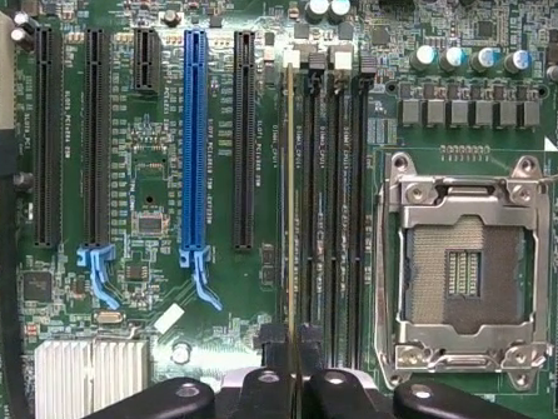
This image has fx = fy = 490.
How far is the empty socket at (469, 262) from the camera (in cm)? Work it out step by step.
Physical size: about 8.4 cm
Opposite edges: (469, 176), (469, 370)
Size in the image = 370 - 176 = 194 px
Depth = focal length * physical size / size in the image = 490 * 8.4 / 194 = 21.2 cm
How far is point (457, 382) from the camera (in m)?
0.22
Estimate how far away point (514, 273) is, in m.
0.21
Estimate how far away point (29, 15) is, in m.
0.20
